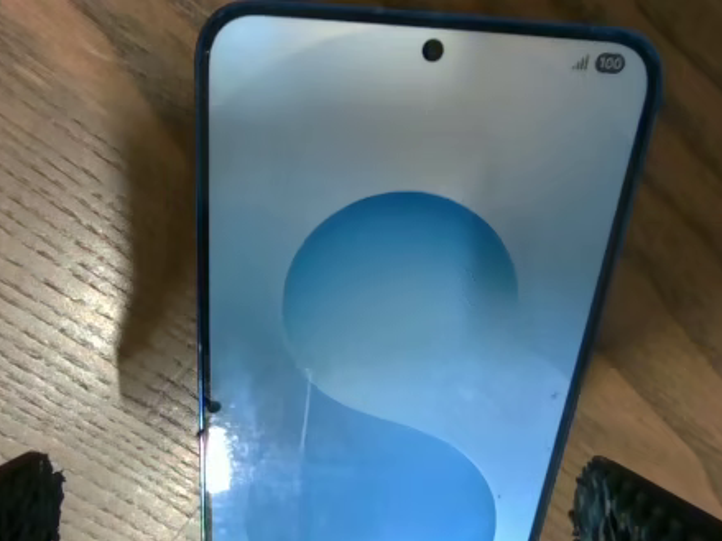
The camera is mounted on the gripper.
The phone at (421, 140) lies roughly 63 millimetres from the fingertips.
